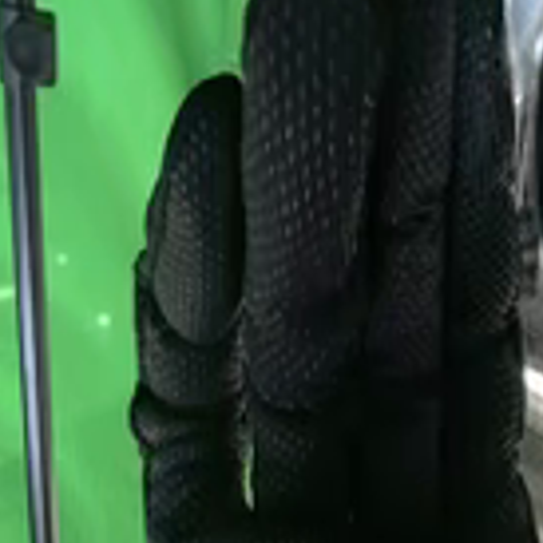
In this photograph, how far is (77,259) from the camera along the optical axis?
1.109 meters

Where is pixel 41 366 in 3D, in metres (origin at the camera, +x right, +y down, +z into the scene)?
(-0.177, 0.042, 0.380)

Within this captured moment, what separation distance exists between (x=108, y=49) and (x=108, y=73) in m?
0.031

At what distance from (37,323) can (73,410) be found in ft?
2.709

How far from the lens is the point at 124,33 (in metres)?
1.125

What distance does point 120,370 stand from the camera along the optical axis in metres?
1.208

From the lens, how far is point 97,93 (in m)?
1.101

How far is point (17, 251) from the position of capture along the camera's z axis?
1.197ft

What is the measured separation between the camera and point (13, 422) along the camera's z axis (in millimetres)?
1014

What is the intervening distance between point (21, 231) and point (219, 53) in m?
0.982

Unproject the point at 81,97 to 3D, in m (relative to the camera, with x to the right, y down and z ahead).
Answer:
(-0.420, -0.221, 1.078)

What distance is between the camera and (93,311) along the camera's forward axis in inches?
45.10

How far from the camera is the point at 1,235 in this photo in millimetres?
955

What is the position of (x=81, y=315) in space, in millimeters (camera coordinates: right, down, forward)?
(-438, 57, 1129)

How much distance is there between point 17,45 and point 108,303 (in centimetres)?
86.8

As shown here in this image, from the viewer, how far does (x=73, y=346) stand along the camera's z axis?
3.687 feet
